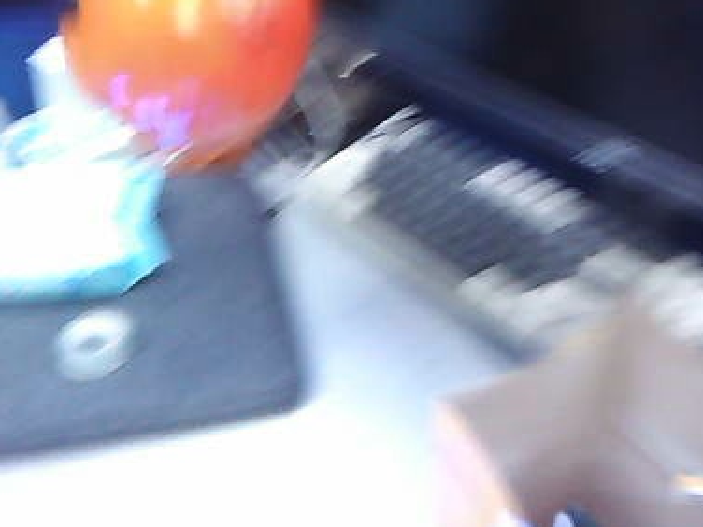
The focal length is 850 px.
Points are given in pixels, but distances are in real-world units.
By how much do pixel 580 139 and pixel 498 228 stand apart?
143mm

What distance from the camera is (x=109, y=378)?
61.0 cm

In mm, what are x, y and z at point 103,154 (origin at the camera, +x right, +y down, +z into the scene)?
(-238, -105, 800)

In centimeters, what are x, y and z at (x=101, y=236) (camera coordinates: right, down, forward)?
(-19.7, -2.1, 66.3)

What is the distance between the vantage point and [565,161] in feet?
2.501

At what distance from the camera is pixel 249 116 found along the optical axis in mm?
254

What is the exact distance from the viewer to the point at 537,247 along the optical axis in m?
0.705

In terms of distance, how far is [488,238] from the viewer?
2.344 feet

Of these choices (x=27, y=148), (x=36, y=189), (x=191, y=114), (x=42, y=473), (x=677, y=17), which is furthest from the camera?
(x=27, y=148)

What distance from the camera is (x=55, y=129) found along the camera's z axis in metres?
0.819

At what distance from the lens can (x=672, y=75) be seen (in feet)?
1.722

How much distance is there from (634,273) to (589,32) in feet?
0.717

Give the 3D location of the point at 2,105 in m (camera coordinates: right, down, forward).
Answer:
(-0.351, -0.159, 0.832)

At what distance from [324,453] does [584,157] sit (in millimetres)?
274

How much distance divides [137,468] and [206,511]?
0.193ft

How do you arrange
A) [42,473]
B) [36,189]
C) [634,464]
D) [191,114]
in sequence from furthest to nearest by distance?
[36,189] > [42,473] > [634,464] > [191,114]

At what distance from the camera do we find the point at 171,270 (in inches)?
27.42

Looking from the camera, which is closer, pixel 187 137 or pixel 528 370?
pixel 187 137

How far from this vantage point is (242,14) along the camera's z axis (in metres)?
0.230

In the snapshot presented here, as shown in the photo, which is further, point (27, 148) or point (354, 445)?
point (27, 148)

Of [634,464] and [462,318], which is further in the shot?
[462,318]

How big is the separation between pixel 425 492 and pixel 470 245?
0.213 metres

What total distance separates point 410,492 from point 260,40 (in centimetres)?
41.8
